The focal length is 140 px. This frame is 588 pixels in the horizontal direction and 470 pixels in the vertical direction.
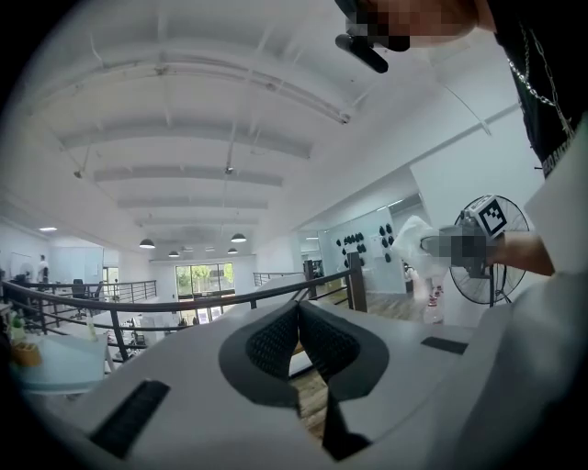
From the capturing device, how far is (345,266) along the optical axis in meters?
4.474

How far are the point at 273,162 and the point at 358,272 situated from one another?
3093mm

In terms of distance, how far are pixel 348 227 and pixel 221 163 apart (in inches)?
161.20

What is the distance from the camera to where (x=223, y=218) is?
5582mm

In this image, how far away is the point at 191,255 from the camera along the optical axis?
581.6cm

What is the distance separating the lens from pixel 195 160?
254.7 centimetres

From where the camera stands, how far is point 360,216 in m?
3.975

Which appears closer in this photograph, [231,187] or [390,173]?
[390,173]

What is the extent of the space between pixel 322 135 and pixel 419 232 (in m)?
3.058

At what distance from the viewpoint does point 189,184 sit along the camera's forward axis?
326.9cm

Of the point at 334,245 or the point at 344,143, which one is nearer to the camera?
the point at 344,143

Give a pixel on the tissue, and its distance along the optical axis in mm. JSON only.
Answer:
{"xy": [411, 241], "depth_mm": 241}

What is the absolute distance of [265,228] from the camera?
5625 mm

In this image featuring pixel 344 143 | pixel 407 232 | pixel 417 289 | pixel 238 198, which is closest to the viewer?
pixel 407 232

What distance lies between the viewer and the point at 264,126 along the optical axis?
212.3 cm

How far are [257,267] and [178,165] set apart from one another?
225.09 inches

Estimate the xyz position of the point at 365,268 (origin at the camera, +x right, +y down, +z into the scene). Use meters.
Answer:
(2.140, 1.053, 3.872)

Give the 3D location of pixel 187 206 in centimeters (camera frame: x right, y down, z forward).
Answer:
(-354.5, -92.7, 390.9)
